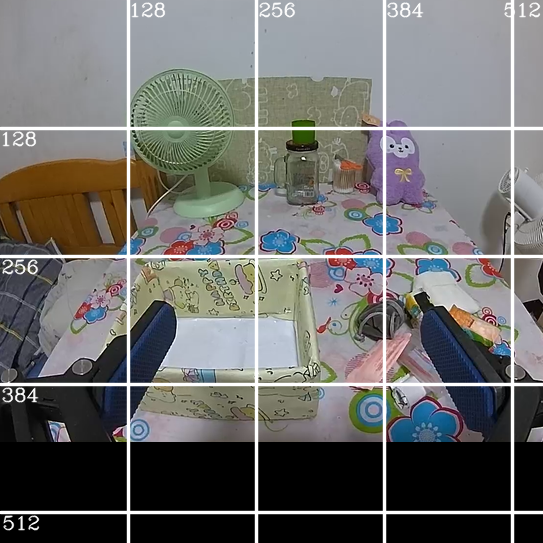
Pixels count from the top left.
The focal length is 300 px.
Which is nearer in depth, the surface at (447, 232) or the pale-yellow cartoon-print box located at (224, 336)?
pale-yellow cartoon-print box located at (224, 336)
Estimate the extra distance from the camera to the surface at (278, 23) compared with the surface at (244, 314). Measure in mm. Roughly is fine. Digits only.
247
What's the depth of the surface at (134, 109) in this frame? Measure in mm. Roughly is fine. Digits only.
512
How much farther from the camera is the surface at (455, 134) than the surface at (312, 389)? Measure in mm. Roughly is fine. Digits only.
491
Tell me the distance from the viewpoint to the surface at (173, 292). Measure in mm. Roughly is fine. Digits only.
355
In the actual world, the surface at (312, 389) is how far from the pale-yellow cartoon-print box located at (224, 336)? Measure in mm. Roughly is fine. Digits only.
157
